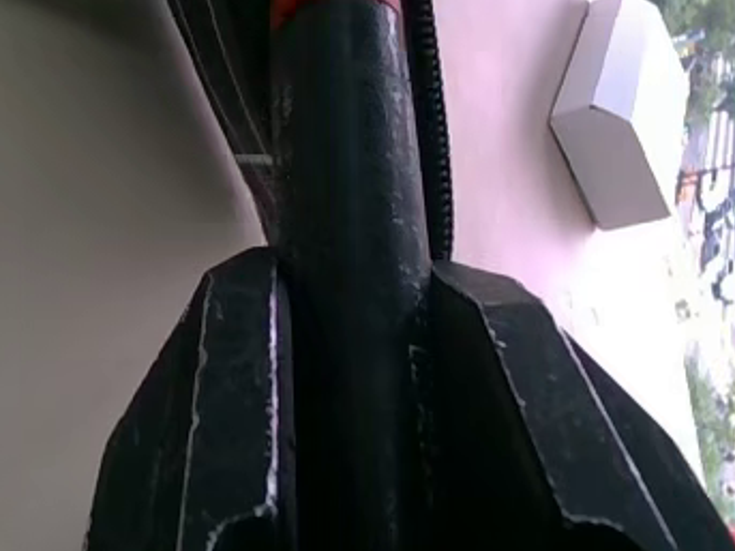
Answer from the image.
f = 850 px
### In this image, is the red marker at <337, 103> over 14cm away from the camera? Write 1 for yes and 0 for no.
0

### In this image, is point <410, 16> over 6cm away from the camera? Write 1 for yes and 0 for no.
1

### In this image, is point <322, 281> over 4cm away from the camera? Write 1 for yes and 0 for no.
1

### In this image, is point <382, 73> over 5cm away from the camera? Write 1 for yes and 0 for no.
1

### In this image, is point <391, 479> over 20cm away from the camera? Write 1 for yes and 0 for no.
0

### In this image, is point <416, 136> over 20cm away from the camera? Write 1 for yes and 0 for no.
0

